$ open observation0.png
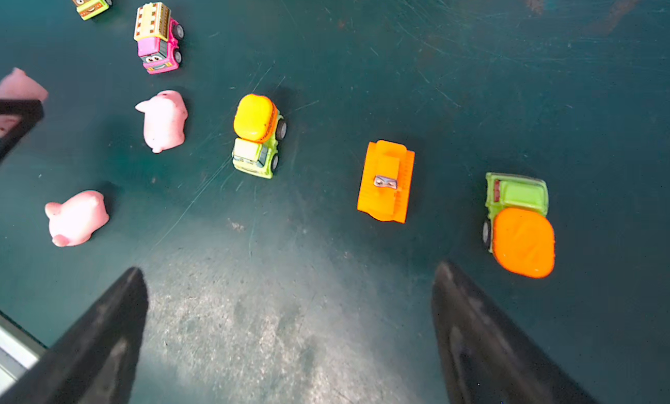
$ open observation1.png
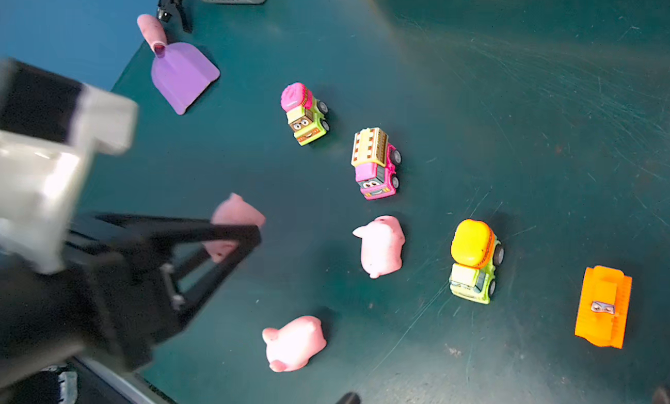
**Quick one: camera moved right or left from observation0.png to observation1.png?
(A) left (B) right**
A

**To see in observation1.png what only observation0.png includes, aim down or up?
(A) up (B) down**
B

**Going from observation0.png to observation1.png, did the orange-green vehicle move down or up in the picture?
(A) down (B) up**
A

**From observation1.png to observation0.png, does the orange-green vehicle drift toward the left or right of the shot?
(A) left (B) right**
A

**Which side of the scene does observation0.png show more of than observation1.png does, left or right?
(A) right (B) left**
A

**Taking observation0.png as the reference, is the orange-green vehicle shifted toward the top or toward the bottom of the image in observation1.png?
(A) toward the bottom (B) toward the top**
A

